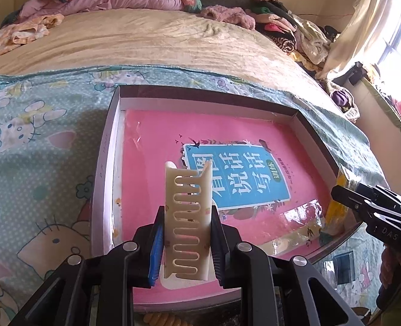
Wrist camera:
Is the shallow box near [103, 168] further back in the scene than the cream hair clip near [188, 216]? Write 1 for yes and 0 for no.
1
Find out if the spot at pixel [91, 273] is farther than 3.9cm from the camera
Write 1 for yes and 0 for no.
1
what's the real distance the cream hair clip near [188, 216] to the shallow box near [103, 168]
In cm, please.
approximately 8.2cm
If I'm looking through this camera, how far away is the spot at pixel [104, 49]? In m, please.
approximately 0.333m
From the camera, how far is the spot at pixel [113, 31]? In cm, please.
approximately 44.6cm
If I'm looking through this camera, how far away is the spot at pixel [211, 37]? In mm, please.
approximately 593mm
